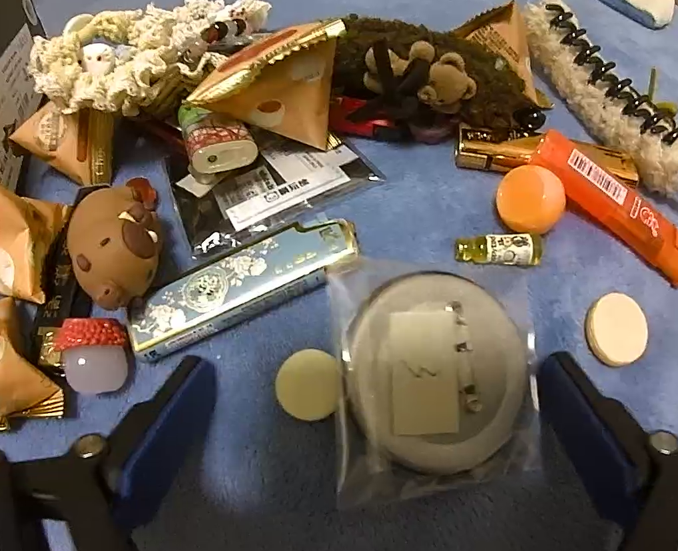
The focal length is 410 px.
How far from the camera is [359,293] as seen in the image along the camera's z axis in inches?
4.90

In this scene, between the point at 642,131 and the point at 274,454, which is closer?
the point at 274,454

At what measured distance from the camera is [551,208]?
0.121 m

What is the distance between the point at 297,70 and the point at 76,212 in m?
0.089

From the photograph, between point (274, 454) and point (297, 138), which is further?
point (297, 138)

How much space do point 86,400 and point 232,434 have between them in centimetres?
5.4

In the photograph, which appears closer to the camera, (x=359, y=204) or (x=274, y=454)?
(x=274, y=454)

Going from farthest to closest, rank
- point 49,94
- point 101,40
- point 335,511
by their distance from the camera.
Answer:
point 101,40, point 49,94, point 335,511

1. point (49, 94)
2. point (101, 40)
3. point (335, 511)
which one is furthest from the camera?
point (101, 40)

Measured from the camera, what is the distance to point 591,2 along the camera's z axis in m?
0.249

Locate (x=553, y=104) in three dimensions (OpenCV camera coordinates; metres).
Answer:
(0.104, -0.083, 0.168)

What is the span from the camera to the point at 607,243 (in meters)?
0.128

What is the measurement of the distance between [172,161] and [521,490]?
0.175 metres

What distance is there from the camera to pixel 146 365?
4.68 inches

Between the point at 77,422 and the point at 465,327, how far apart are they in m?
0.126

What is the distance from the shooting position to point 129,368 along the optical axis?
11.8cm

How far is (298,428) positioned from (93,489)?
6.0 centimetres

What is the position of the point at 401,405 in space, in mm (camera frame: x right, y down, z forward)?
(16, 34, 101)

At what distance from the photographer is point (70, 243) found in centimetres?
11.3

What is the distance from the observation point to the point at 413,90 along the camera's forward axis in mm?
132

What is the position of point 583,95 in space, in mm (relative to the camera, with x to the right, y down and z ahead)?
(115, -84, 154)

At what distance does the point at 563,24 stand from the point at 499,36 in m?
0.045

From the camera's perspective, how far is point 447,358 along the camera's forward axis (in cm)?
10.6
